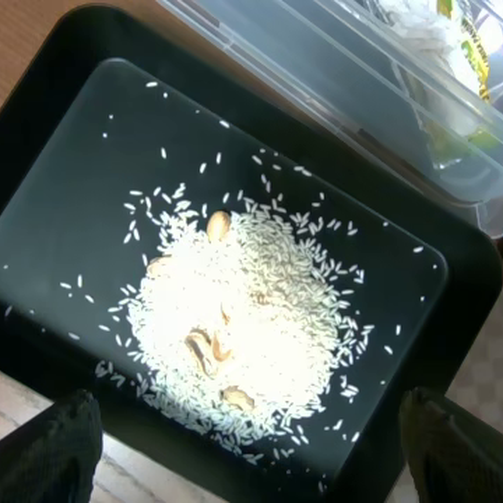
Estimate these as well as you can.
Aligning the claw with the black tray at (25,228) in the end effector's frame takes 0.128 meters to the left and 0.030 meters down.
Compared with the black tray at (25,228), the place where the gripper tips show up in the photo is lower.
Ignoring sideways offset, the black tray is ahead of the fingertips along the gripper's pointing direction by 0.169 meters.
